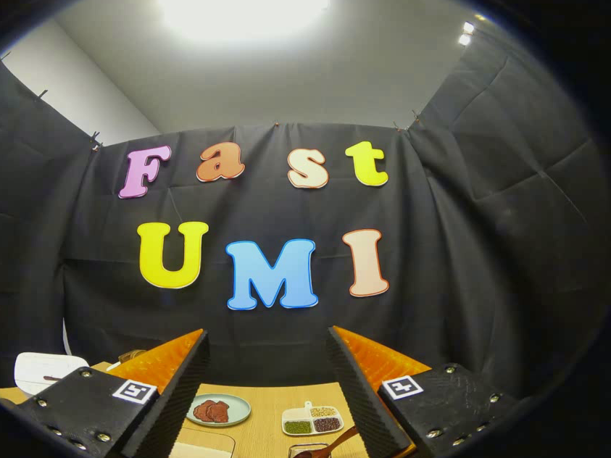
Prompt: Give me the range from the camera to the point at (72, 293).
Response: Looks like 643 mm.

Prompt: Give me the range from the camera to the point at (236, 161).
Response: Looks like 1035 mm.

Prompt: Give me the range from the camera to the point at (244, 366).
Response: Looks like 745 mm.

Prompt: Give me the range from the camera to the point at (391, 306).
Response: Looks like 886 mm.

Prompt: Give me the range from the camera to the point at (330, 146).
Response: Looks like 1117 mm.

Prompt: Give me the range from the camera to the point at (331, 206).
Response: Looks like 1005 mm.

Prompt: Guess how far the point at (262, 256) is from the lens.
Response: I'd estimate 908 mm.

